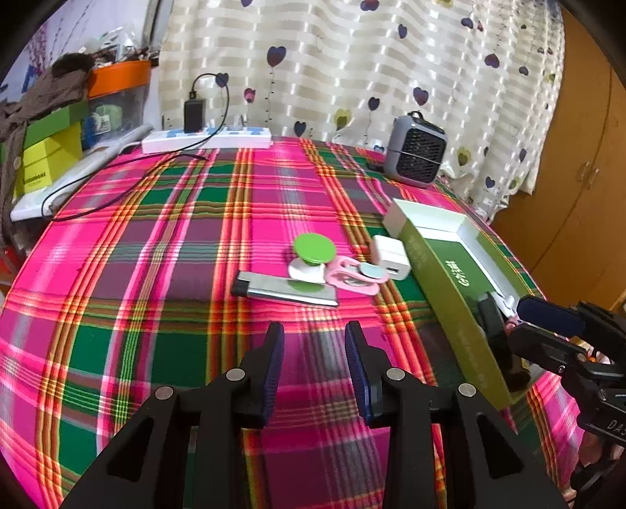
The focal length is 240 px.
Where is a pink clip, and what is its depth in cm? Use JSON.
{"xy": [344, 273], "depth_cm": 18.6}
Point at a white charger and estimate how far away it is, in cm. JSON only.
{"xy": [387, 253], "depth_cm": 21.3}
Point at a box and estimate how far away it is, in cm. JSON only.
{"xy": [457, 264], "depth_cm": 26.1}
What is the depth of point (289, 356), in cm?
14.7
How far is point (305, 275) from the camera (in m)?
0.193
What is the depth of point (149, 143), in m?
0.327
